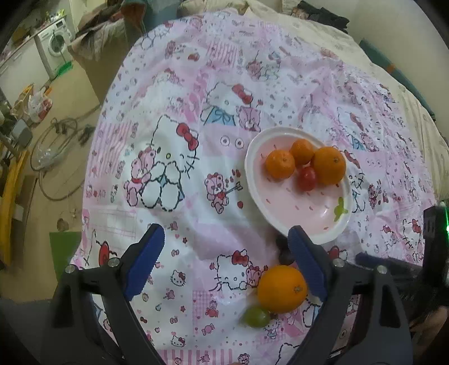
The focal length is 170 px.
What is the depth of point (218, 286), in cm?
17.6
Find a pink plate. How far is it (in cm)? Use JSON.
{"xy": [283, 213], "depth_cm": 23.1}
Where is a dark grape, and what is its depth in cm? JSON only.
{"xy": [283, 254], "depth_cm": 20.1}
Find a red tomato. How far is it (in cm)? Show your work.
Location: (306, 178)
Edge pixels: (306, 166), (307, 192)
Size in pixels = sqrt((307 - 306)**2 + (192 - 166)**2) = 26 px
Actual size ~ 3.9 cm
Distance = focal length * actual size / size in pixels = 170 * 3.9 / 26 = 25.5 cm
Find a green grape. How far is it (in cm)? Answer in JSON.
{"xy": [256, 316], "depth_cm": 15.1}
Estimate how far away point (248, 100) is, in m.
0.306
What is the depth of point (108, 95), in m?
0.238
